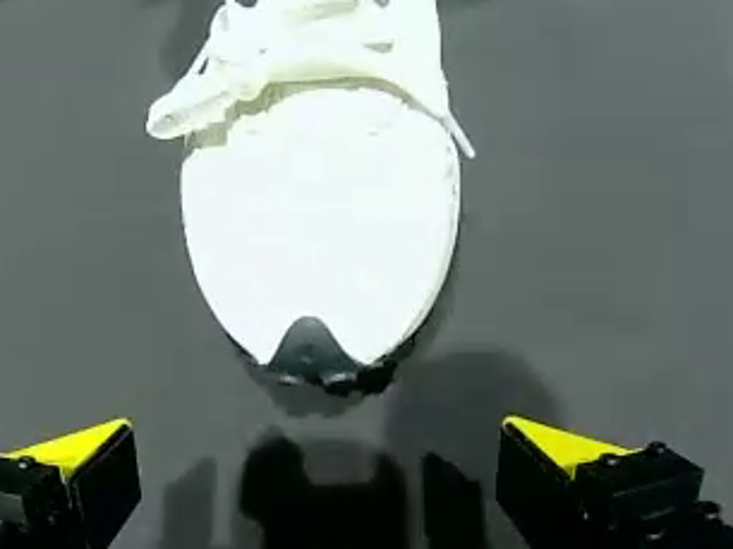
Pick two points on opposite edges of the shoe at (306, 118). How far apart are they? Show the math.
Real span ≈ 8.6 cm
Edge pixels: (189, 144), (446, 87)
Apparent span = √((446 − 189)² + (144 − 87)²) = 263 px
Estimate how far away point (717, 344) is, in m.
0.186
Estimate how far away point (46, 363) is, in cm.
22.1
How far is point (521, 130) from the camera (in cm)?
24.5
